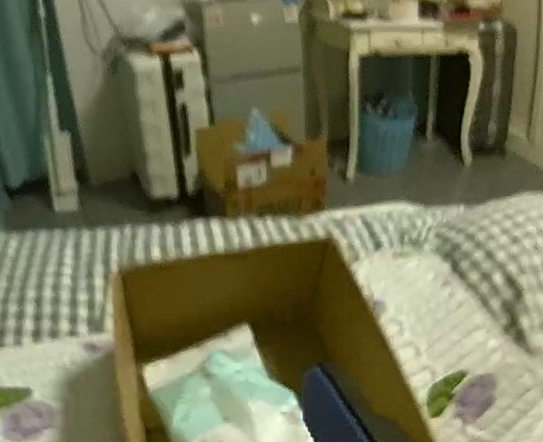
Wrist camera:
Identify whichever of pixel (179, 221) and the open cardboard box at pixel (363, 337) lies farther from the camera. pixel (179, 221)
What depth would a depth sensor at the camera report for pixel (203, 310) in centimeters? 41.6
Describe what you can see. An open cardboard box with white and mint-green items inside sits on a bed with floral and checked bedding, with a suitcase, another cardboard box, a blue bin and a cream table in the room behind.
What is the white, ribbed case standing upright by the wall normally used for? Carrying clothes and belongings when travelling
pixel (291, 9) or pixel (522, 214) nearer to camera pixel (522, 214)
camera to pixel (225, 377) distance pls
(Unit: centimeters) 35.5
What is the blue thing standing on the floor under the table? A waste bin
